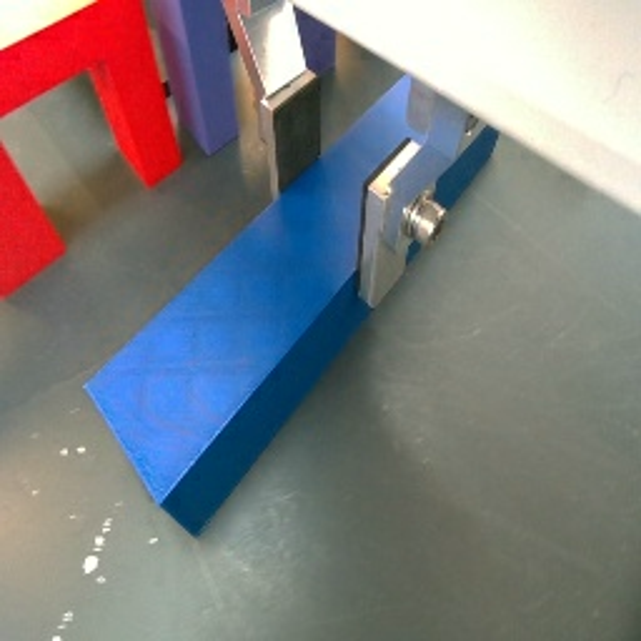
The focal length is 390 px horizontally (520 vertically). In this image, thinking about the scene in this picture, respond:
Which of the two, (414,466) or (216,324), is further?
(414,466)

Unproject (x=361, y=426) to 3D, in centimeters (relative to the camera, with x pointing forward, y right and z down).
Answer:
(14.7, 1.8, 3.0)

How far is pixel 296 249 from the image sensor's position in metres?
0.132

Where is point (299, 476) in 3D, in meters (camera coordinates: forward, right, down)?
(0.139, -0.005, 0.042)

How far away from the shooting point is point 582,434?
0.147 meters

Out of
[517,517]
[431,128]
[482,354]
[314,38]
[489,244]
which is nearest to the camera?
[431,128]

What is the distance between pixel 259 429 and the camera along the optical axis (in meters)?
0.127

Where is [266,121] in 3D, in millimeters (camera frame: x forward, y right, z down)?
(126, -15, -48)

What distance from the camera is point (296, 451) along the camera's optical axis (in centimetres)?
14.2

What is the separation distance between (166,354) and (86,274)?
0.081 metres

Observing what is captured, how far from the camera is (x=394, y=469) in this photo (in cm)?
14.1

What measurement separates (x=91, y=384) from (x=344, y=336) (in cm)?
8.6

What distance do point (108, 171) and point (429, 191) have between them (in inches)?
6.40

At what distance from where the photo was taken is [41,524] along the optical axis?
5.14 inches

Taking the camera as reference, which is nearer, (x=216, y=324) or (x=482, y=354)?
(x=216, y=324)

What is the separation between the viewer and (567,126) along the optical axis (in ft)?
0.177

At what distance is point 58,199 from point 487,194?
211 mm

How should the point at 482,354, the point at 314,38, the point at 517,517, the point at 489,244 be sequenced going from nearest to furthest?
the point at 517,517
the point at 482,354
the point at 489,244
the point at 314,38

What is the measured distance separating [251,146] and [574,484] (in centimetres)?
18.2

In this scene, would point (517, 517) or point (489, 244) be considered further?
point (489, 244)

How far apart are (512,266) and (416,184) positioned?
0.306 feet

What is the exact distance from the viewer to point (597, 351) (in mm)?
161

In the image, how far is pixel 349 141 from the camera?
15.5 centimetres
